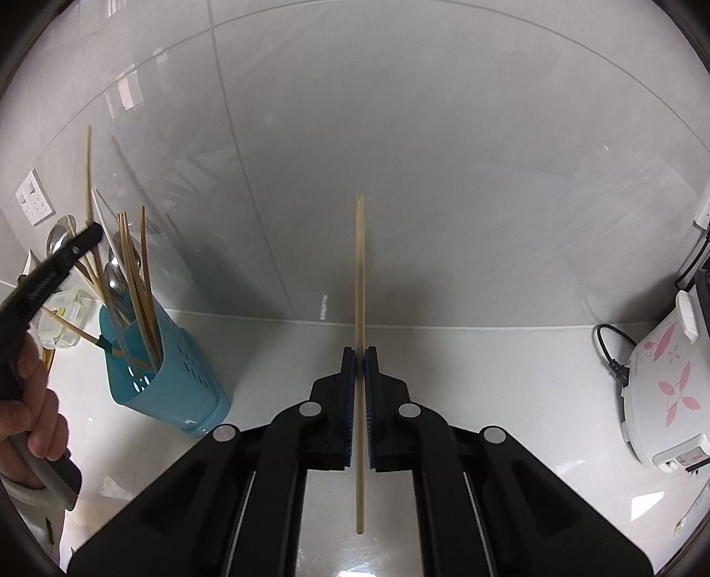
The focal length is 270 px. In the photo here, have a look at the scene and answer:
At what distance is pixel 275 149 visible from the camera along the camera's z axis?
174mm

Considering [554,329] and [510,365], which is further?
[554,329]

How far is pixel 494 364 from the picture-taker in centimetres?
30.9

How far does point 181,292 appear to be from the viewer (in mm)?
331

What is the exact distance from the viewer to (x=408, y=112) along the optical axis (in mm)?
148

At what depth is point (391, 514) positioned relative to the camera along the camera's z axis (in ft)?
0.682

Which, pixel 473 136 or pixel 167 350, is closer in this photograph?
pixel 473 136

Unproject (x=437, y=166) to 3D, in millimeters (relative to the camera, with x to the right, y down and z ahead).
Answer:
(54, -88, 178)

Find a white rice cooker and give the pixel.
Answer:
(666,391)

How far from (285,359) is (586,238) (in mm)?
373

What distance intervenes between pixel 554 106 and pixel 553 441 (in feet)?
1.140

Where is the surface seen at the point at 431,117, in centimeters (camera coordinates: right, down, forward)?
(4.6, -11.2, 14.9)

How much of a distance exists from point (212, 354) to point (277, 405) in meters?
0.125

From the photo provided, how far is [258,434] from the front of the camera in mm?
73

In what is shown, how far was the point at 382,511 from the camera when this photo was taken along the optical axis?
8.30 inches

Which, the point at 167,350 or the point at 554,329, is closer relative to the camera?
the point at 167,350

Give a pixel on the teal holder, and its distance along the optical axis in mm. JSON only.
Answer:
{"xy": [164, 377], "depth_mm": 180}

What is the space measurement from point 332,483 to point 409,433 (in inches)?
9.01

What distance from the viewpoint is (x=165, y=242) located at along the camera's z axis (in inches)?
9.96
